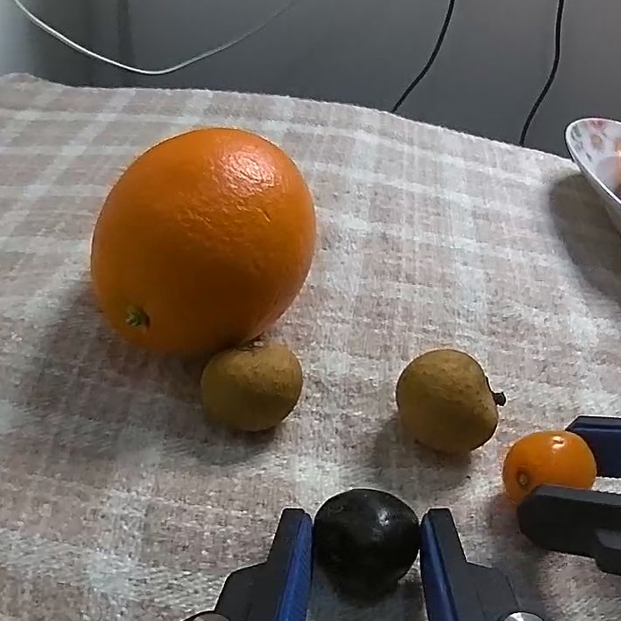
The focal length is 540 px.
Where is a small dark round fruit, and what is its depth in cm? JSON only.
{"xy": [366, 541], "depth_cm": 11.2}
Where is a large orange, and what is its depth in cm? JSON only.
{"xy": [203, 239], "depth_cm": 12.2}
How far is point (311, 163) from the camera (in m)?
0.236
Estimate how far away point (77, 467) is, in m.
0.125
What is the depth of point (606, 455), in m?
0.143
